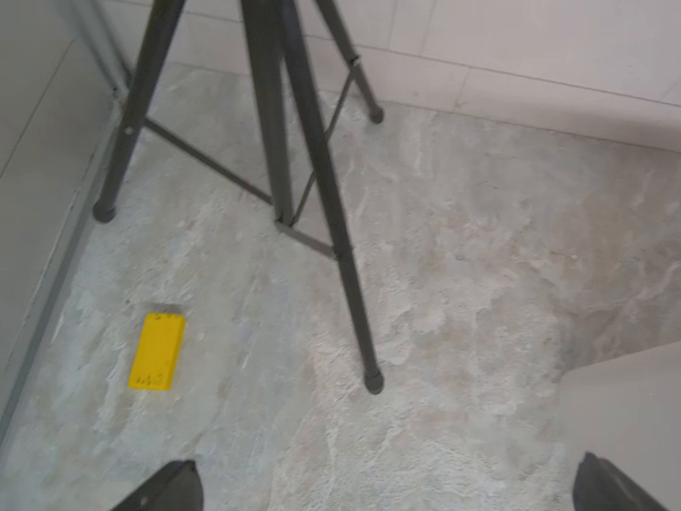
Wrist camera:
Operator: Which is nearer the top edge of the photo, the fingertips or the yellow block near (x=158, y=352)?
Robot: The yellow block near (x=158, y=352) is nearer the top of the photo than the fingertips.
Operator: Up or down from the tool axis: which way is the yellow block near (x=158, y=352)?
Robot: Move down.
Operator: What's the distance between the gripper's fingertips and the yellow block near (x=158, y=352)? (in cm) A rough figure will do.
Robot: The yellow block near (x=158, y=352) is 32 cm away.
